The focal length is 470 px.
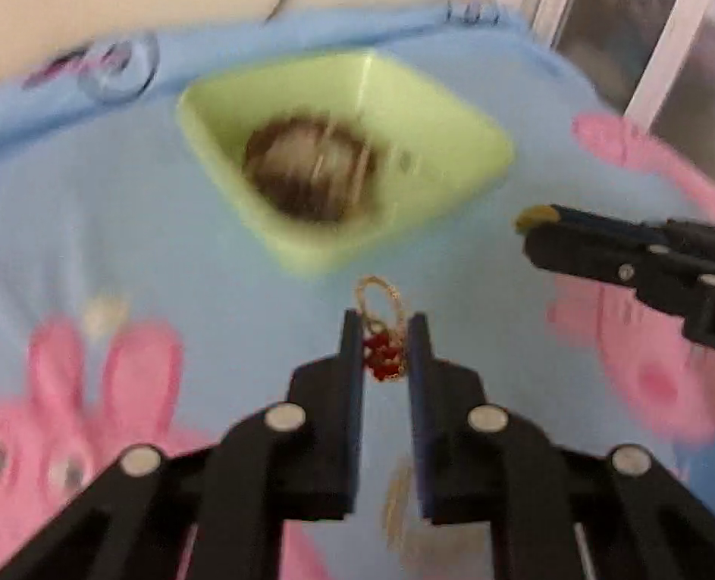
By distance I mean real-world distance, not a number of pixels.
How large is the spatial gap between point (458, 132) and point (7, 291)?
0.31m

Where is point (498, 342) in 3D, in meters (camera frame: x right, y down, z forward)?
(0.077, 0.030, 0.249)

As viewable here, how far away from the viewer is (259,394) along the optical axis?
0.698 ft

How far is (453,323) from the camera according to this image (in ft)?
0.83

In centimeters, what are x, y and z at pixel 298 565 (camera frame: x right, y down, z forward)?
(-2.5, 11.5, 16.8)

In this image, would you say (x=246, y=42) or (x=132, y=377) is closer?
(x=132, y=377)

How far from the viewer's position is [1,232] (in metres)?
0.24

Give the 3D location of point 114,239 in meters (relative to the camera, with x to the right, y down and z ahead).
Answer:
(-0.144, -0.026, 0.251)

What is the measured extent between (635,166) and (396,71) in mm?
253

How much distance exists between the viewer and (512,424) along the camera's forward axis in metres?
0.07

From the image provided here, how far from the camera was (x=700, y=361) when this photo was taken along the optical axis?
10.13 inches

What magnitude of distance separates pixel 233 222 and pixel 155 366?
0.10m

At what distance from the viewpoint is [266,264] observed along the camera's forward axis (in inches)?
10.17

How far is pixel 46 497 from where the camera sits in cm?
16.0

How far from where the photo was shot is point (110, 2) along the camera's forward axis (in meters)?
0.29

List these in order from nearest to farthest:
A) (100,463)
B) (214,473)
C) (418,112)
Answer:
(214,473), (100,463), (418,112)

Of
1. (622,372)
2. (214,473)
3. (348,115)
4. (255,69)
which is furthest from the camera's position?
(348,115)

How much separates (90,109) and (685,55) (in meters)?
0.64

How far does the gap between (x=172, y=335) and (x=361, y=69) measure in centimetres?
24.5

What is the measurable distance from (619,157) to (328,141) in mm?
284

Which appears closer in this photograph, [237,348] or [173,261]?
[237,348]

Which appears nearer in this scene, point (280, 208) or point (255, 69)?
point (280, 208)

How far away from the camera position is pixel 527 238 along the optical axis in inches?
6.17
